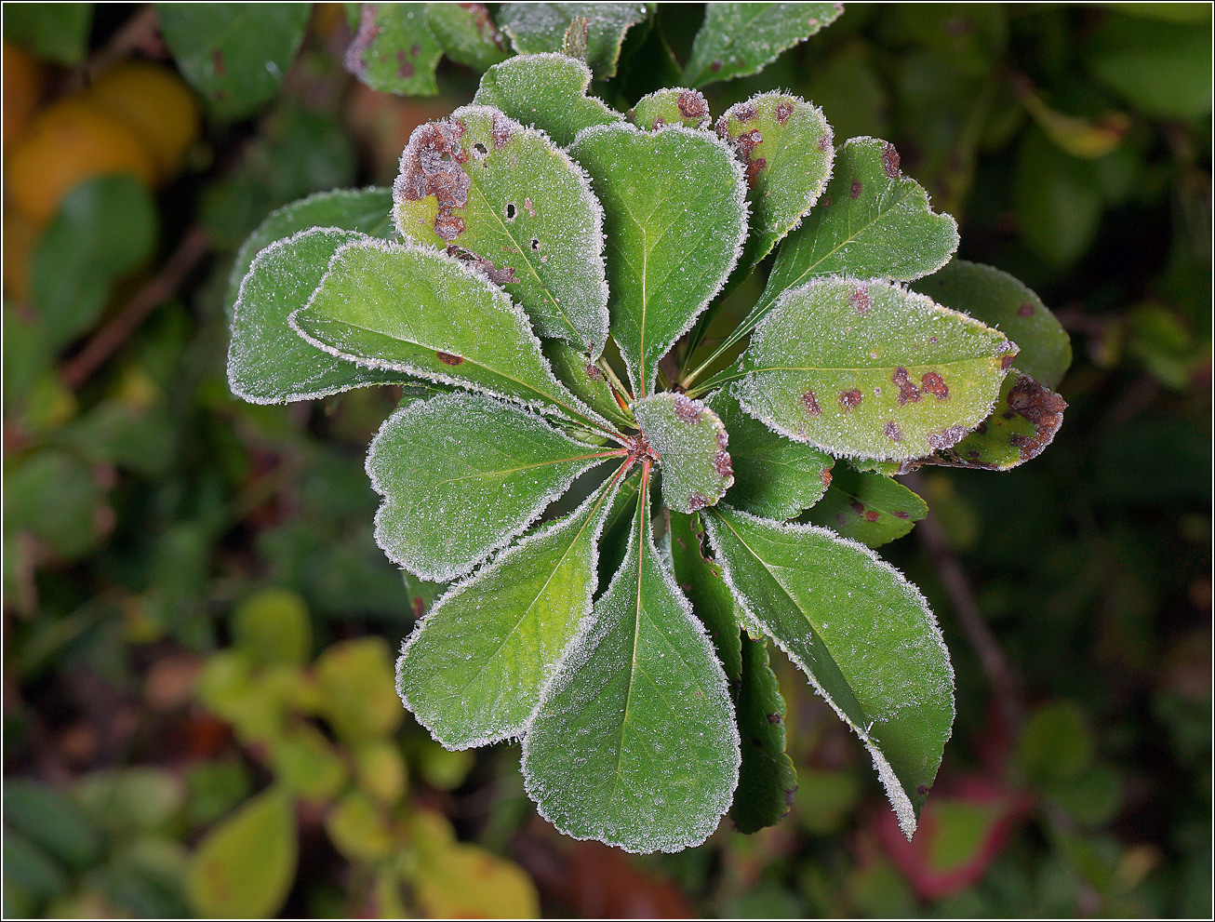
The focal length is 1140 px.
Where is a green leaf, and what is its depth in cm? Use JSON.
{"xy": [635, 715], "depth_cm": 11.5}
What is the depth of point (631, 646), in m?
0.115
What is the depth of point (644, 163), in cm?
11.1
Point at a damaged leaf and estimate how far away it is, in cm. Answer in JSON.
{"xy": [870, 370], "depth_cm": 10.5}
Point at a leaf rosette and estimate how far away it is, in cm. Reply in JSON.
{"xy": [655, 423], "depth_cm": 10.9}
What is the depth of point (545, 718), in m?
0.113
